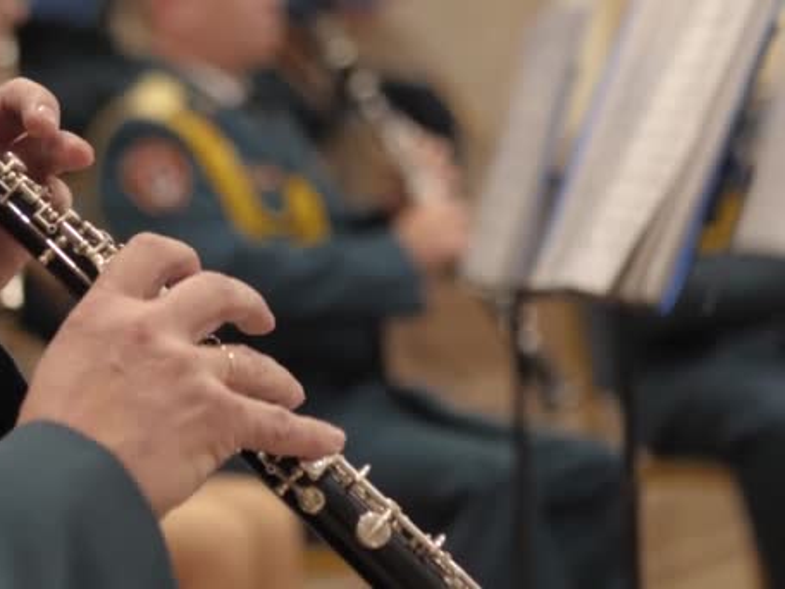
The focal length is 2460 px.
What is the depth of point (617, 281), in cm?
166.6
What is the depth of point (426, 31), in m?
4.02
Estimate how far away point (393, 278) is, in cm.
264.0
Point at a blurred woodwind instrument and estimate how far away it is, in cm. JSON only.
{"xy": [381, 114], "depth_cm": 319.3}
